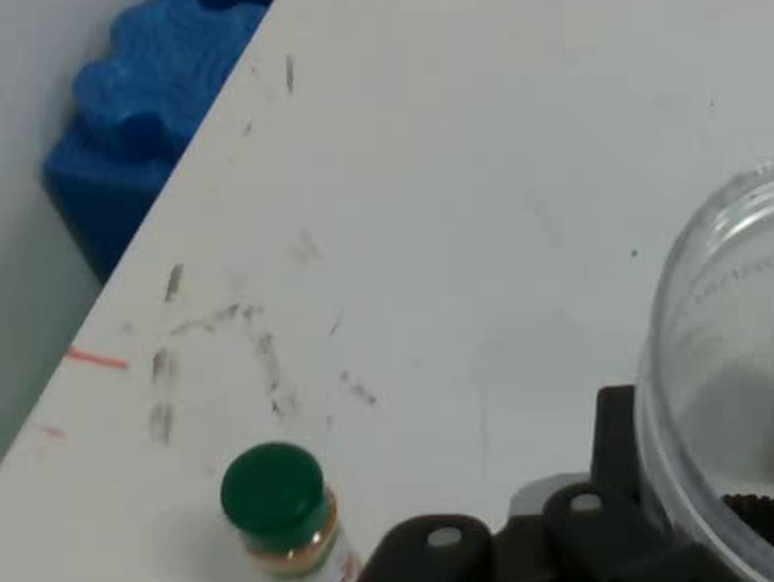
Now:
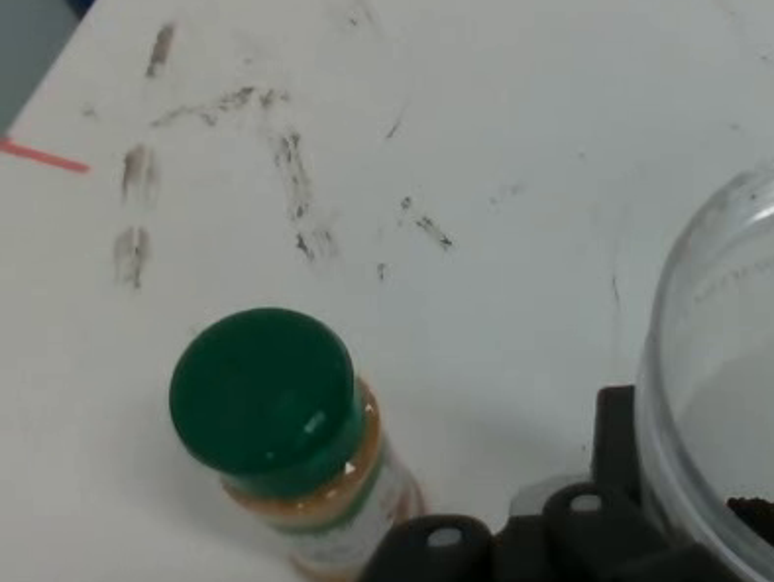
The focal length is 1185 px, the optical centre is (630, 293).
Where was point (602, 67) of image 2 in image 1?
[473, 279]
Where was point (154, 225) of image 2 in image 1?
[176, 400]
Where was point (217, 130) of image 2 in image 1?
[215, 335]
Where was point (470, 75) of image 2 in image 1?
[385, 289]
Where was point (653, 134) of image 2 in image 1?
[508, 322]
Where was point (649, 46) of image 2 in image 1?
[505, 263]
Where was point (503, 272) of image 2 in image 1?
[410, 418]
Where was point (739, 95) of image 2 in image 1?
[564, 293]
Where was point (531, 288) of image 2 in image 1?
[429, 427]
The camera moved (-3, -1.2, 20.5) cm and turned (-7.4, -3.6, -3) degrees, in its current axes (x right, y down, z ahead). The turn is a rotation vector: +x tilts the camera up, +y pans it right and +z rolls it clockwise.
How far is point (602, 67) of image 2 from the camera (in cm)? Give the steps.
Match in image 1: (473, 279)
Lens distortion: small
Corrected for the turn = (473, 279) rotated by (7.4, 3.6, 3) degrees = (552, 119)
Parallax in y = 119 - 67 = 52 px
Pixels from centre = 119 - 293 = -174 px
Depth = (focal length · move down - pixels from centre · move ahead) / parallax = (1185 · (-1.2) - (-174) · 20.5) / 52 = (-1422 - (-3567)) / 52 = 2145 / 52 = 41.2 cm
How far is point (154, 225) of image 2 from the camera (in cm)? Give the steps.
Match in image 1: (176, 400)
Lens distortion: small
Corrected for the turn = (176, 400) rotated by (7.4, 3.6, 3) degrees = (259, 225)
Parallax in x = 259 - 154 = 105 px
Pixels from centre = 259 - 630 = -371 px
Depth = (focal length · move right - pixels from centre · move ahead) / parallax = (1185 · (-3) - (-371) · 20.5) / 105 = (-3555 - (-7605.5)) / 105 = 4050.5 / 105 = 38.6 cm
